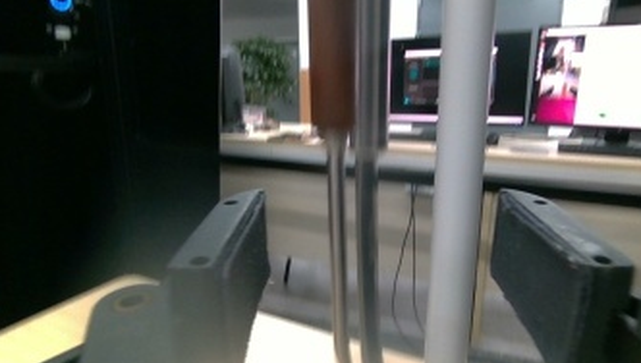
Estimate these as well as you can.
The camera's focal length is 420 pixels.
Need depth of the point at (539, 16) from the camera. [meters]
approx. 4.079 meters
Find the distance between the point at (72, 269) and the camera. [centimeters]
approx. 151.3 centimeters
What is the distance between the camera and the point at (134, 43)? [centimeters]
approx. 145.2 centimeters
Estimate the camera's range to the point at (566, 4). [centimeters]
approx. 399.5 centimeters
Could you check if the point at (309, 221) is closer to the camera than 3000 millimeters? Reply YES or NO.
YES
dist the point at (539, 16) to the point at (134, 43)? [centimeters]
approx. 402.3 centimeters
